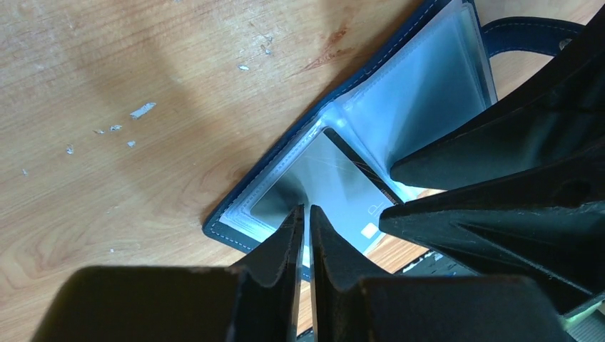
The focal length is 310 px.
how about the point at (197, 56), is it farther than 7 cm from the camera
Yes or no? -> yes
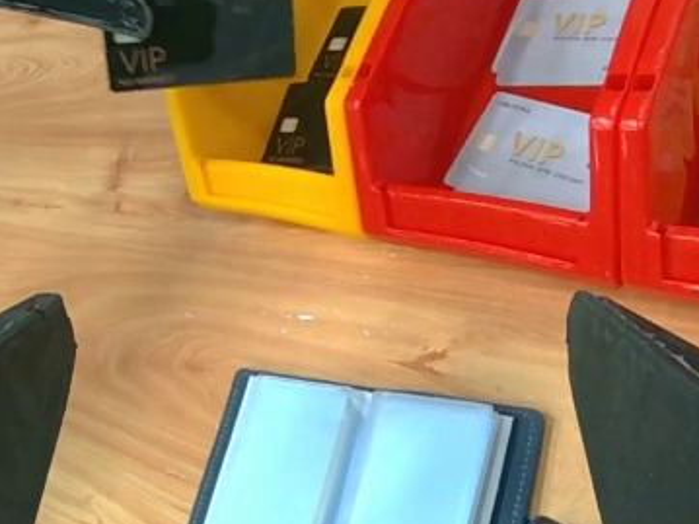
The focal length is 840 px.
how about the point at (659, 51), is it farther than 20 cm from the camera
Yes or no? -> yes
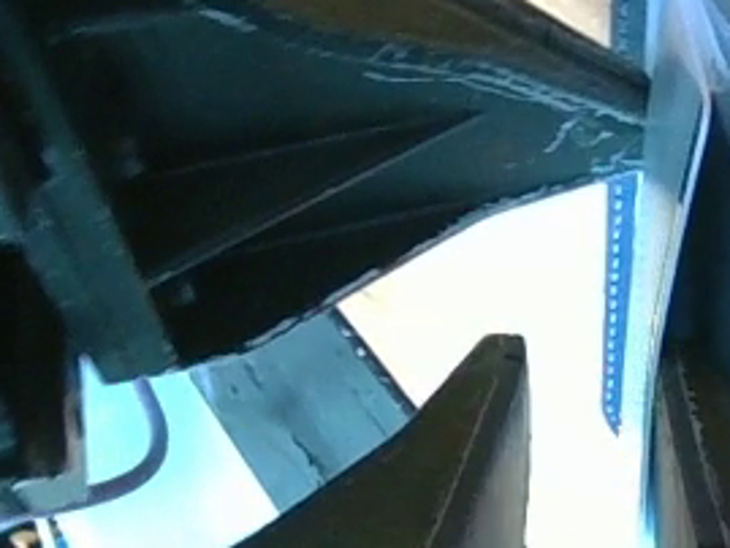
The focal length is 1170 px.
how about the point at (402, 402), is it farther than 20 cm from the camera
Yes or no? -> yes
